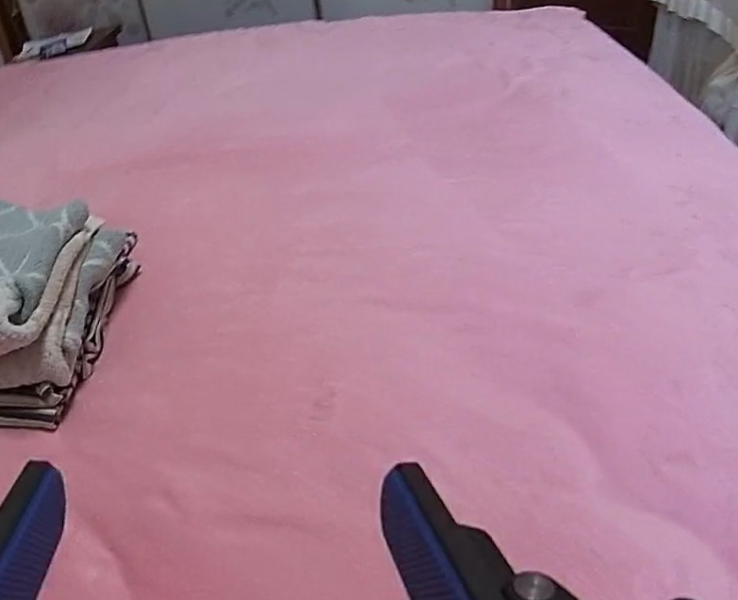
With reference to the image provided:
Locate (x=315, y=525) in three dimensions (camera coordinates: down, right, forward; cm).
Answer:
(16.1, -3.3, 39.4)

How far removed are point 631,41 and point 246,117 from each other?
2682mm

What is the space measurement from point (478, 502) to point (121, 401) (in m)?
0.32

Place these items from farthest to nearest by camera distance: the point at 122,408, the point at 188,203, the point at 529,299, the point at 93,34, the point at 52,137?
the point at 93,34
the point at 52,137
the point at 188,203
the point at 529,299
the point at 122,408

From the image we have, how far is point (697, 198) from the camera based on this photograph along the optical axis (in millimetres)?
711

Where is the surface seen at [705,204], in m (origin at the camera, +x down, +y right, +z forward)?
(-0.130, 0.477, 0.699)

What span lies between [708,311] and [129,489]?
59.1 cm

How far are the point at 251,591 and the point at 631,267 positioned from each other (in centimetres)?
51.0

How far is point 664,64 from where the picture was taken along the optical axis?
1.74m

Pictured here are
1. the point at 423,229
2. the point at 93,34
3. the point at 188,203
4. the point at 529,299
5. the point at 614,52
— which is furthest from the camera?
the point at 93,34

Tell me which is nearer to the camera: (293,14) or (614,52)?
(614,52)

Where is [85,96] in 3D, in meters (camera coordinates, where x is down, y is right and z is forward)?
(-0.499, -0.653, 1.203)

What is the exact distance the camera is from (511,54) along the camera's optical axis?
3.863 ft

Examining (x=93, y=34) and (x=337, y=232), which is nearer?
(x=337, y=232)

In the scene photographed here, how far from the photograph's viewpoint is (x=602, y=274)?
60.1cm

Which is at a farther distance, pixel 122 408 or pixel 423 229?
pixel 423 229

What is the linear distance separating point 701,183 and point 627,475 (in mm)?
530

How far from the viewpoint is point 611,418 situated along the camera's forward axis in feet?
1.49

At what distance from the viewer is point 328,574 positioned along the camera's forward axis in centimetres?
36.6

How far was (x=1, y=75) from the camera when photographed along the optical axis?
4.763ft

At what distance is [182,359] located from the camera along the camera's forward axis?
0.53 metres

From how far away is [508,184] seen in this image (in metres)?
0.75

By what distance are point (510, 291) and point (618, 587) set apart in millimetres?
317
